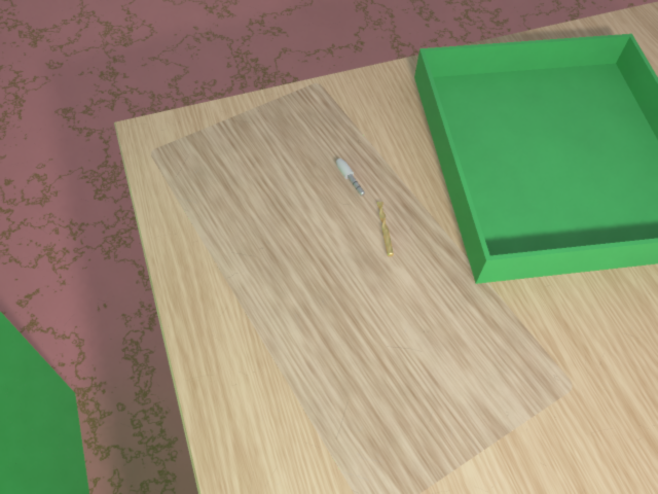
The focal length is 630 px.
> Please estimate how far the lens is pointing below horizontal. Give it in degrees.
58
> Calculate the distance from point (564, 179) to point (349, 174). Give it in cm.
24.4
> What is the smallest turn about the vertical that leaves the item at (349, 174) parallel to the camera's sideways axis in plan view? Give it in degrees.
61
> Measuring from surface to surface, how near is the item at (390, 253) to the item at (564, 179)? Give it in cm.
7.6
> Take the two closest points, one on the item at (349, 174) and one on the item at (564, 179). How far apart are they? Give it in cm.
9.3
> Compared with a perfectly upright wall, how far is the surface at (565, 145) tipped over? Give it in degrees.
90
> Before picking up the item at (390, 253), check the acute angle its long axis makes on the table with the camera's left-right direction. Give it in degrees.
83
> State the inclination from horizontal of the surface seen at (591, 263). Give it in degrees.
90
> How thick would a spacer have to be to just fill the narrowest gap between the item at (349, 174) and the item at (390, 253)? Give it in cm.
1.6
